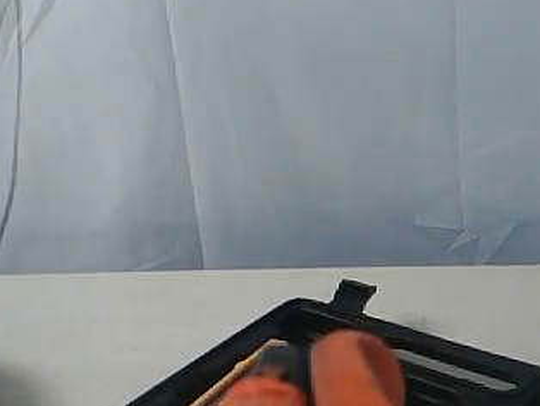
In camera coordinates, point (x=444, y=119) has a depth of 732 mm.
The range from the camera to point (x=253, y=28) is 727 mm.
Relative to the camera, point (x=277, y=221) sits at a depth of 790 mm.
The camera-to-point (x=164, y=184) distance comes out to 797 mm.
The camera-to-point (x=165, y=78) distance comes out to 757 mm.
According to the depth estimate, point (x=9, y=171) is 817 mm from the camera.
